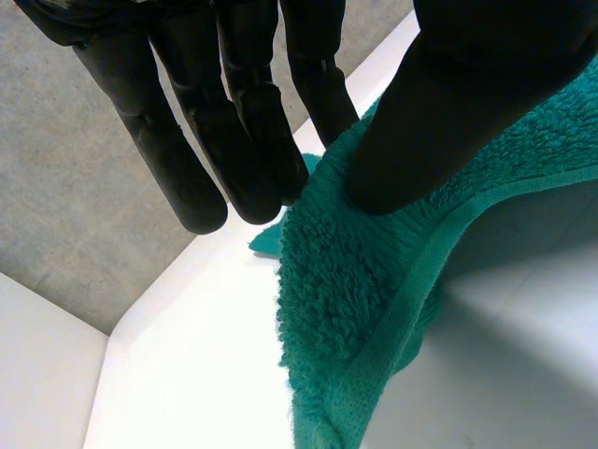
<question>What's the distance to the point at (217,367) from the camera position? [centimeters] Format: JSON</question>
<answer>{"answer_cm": 30.9}</answer>
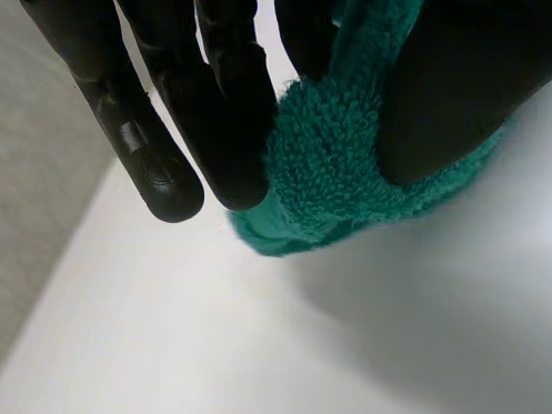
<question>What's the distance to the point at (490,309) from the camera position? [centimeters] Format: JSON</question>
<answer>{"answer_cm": 20.8}</answer>
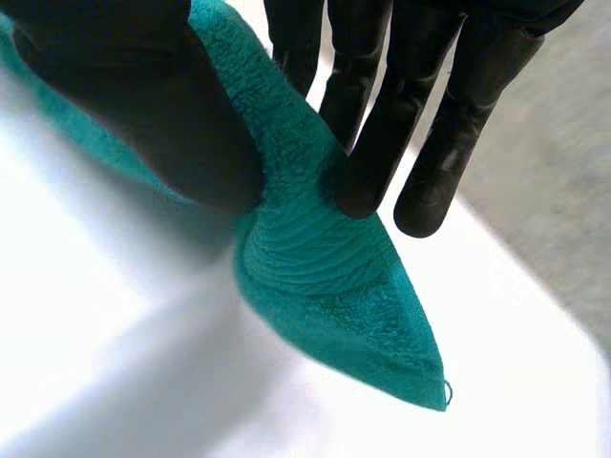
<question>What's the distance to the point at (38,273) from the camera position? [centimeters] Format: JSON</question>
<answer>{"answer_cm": 22.4}</answer>
